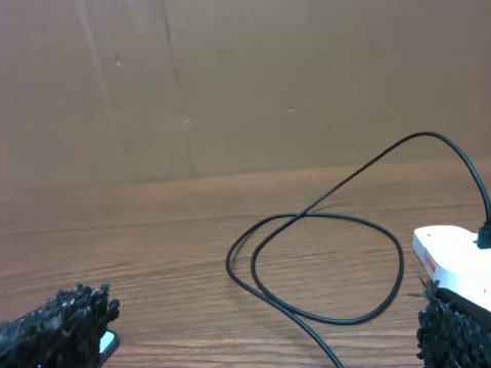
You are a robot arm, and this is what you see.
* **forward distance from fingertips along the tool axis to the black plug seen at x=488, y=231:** 16.8 cm
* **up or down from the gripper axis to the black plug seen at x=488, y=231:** down
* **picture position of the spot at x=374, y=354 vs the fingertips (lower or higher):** lower
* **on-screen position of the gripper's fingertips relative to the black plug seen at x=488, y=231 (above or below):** below
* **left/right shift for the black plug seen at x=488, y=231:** 18.7 cm right
